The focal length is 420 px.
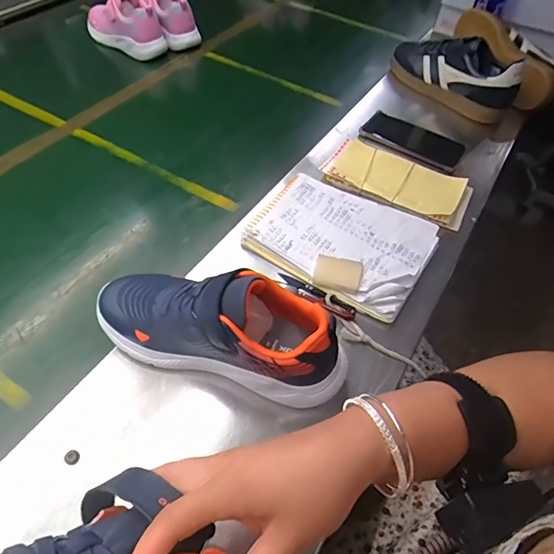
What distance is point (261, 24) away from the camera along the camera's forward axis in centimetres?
111.2

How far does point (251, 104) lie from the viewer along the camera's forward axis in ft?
2.769

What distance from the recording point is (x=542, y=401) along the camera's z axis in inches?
11.32

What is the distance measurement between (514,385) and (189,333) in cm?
25.7

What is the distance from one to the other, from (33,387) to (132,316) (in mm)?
138

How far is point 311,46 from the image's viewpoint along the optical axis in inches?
41.96

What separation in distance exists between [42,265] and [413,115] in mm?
697

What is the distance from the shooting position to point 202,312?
35.7cm

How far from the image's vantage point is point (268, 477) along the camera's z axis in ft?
0.728

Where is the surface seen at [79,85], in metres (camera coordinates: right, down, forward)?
(-0.564, -0.548, 1.195)

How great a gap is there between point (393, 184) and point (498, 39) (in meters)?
0.404

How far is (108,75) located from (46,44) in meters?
0.170

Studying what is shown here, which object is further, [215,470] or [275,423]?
[275,423]

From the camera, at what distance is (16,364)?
44.5 centimetres

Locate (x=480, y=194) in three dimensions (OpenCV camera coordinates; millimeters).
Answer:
(302, -122, 621)

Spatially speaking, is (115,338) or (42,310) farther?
(42,310)

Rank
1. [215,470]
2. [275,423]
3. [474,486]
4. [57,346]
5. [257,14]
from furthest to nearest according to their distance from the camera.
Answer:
[257,14]
[57,346]
[275,423]
[474,486]
[215,470]

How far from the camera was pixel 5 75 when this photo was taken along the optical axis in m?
0.924

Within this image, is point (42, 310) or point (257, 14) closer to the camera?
point (42, 310)

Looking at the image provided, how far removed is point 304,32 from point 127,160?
673 mm

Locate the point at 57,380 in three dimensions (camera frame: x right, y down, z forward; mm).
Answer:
(-230, 108, 437)

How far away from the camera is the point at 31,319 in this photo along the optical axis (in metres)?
0.479

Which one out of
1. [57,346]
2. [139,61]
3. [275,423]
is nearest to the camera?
[275,423]
